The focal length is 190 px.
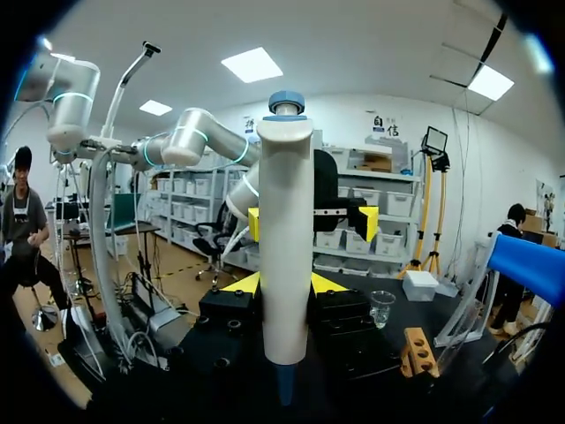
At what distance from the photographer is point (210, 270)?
6.941 feet

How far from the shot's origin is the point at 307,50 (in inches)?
58.29

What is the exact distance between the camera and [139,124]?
344.7cm

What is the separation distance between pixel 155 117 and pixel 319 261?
4618 mm

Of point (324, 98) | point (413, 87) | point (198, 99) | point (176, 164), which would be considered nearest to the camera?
point (176, 164)

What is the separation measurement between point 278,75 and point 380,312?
8.624 ft

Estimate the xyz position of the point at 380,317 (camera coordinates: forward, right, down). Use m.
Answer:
(0.334, 0.217, 0.257)

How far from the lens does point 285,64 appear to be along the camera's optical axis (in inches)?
70.43

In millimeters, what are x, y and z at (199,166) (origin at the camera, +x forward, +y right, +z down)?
(2541, -1293, -599)

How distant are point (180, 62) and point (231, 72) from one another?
74.9 cm

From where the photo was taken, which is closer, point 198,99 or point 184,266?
point 184,266

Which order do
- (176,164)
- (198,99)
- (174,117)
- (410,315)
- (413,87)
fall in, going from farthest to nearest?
(174,117), (198,99), (413,87), (176,164), (410,315)

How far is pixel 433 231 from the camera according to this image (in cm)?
181.2

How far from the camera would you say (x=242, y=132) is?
289.6 centimetres

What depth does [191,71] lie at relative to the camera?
182.1 cm

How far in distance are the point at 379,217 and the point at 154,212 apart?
4.118 m

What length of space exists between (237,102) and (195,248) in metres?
2.589

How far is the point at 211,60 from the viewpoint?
1.644 meters

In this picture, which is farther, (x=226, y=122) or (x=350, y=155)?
(x=226, y=122)

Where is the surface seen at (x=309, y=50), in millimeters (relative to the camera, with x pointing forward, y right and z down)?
(1479, 251, -1679)

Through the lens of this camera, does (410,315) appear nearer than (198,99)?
Yes

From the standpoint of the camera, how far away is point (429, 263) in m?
1.766

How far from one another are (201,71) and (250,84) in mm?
758
